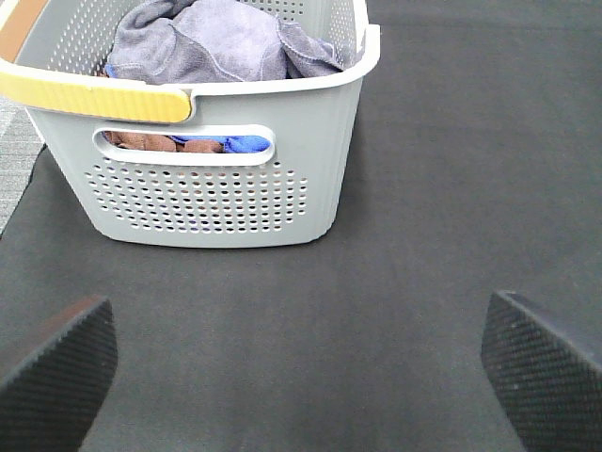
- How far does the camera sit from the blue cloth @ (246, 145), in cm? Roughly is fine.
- 43 centimetres.
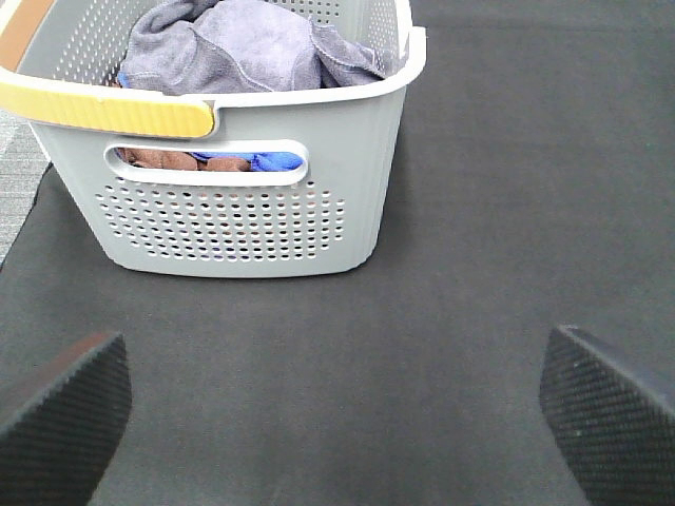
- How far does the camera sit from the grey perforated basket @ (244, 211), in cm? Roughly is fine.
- 35 centimetres.
